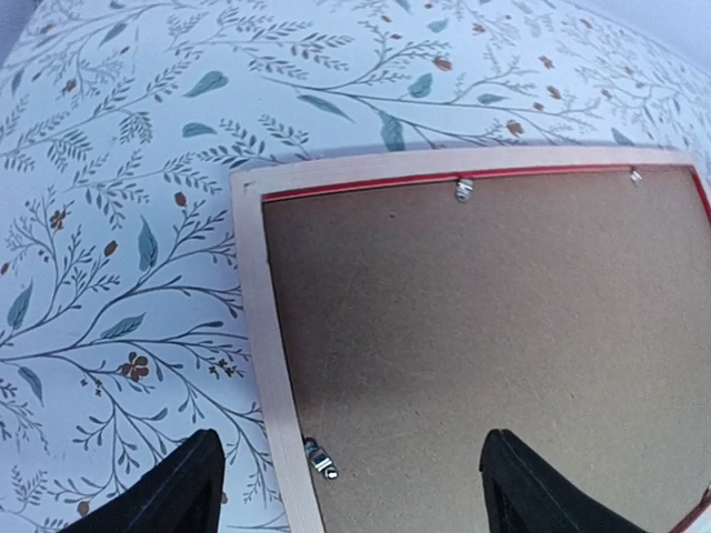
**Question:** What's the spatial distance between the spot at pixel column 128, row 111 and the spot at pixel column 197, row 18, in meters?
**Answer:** ~0.101 meters

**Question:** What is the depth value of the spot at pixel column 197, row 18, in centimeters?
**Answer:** ~24.1 centimeters

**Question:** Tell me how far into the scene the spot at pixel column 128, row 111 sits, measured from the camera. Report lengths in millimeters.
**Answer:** ~211 millimeters

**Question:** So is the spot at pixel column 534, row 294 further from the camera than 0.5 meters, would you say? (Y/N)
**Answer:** N

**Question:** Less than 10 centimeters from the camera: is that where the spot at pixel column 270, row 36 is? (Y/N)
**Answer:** N

